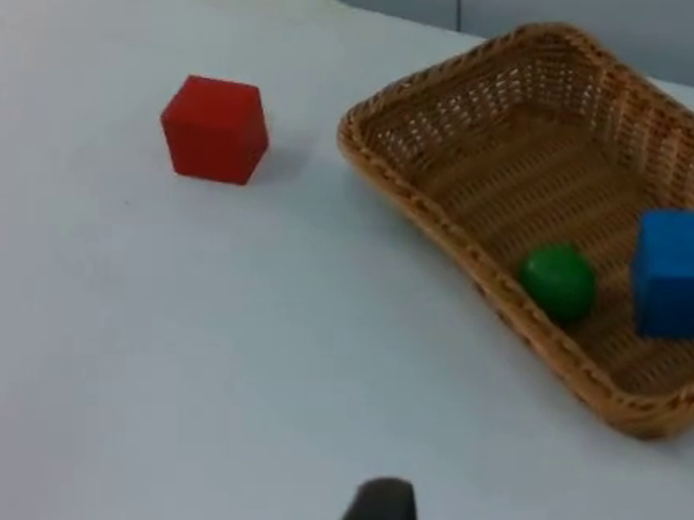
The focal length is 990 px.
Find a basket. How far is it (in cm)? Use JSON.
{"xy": [525, 143], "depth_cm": 66.3}
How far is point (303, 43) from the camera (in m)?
0.772
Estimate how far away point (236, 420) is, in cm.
52.5
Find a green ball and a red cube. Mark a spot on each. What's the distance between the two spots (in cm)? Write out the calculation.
Green ball: at (558, 278), depth ≈ 53.1 cm
Red cube: at (212, 121), depth ≈ 62.5 cm
Offset in the image plane ≈ 23.1 cm
Depth offset = 62.5 - 53.1 = 9.4 cm
Distance = √(offset in the image plane² + depth offset²) = √(23.1² + 9.4²) = 24.9 cm
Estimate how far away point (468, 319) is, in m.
0.574
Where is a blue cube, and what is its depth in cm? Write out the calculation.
Pixel: (688, 275)
Edges: (687, 336), (691, 211)
Apparent size = √((691 - 687)² + (336 - 211)²) = 125 px
Physical size ≈ 6.8 cm
Distance = focal length × physical size / apparent size = 990 × 6.8 / 125 = 53.9 cm
